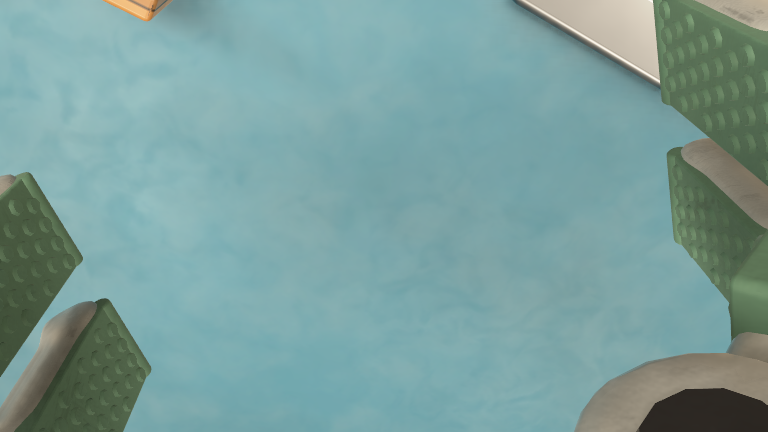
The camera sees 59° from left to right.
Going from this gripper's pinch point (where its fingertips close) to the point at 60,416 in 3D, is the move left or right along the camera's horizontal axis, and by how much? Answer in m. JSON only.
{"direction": "left", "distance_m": 0.052}

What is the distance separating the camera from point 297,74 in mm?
425

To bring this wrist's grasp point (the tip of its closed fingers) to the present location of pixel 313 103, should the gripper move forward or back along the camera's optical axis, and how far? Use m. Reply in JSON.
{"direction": "forward", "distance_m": 0.305}

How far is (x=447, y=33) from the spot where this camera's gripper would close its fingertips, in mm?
309

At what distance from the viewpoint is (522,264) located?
1.644ft

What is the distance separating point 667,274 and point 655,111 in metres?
0.135

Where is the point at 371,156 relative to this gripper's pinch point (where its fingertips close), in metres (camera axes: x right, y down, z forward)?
(-0.005, -0.038, 0.325)

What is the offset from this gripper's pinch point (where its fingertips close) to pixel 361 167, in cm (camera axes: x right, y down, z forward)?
(-1.2, -3.1, 32.9)

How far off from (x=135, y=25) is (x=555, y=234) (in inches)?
12.34

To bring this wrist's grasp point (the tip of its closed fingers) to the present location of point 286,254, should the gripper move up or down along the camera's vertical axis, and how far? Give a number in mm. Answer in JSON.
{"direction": "down", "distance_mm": 30}

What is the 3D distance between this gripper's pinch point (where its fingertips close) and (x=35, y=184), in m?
0.060

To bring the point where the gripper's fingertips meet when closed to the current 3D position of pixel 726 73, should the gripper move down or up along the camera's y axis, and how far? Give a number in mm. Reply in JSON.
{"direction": "up", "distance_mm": 17}

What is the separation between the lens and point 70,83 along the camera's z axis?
424 mm

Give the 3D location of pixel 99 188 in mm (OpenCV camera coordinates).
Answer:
(-194, -19, 460)

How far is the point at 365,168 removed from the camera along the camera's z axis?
45.8 centimetres

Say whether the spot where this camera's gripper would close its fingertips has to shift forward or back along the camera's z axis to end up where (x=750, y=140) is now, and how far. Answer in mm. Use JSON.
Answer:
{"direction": "back", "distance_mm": 39}

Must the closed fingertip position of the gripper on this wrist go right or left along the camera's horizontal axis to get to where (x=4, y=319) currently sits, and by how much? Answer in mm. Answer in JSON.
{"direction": "left", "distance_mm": 57}

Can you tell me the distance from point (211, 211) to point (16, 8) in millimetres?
170

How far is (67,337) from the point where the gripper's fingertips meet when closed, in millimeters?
62

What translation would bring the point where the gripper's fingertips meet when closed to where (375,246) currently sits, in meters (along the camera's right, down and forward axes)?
(-0.003, 0.024, 0.361)
